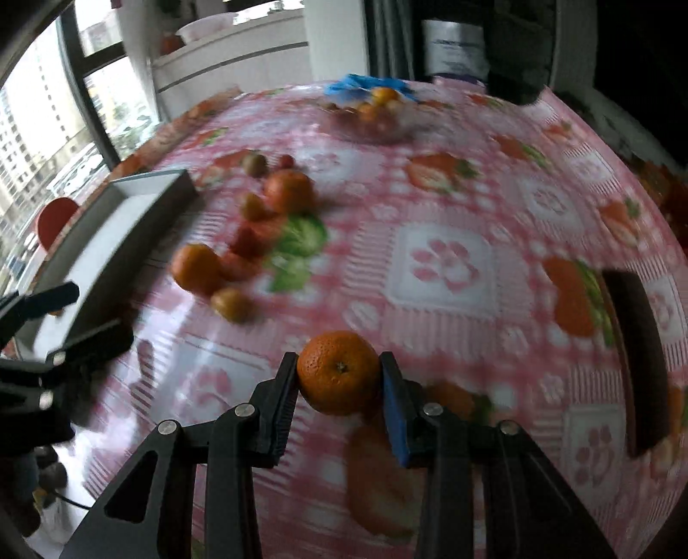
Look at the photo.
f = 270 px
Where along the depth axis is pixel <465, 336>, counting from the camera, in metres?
about 0.140 m
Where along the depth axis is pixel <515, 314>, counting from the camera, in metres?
about 0.142 m
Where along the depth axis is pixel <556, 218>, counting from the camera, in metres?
about 0.187 m
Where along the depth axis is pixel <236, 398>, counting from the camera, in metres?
about 0.135 m
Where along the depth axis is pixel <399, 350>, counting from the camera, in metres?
about 0.141 m
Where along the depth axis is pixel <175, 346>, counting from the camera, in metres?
about 0.156 m
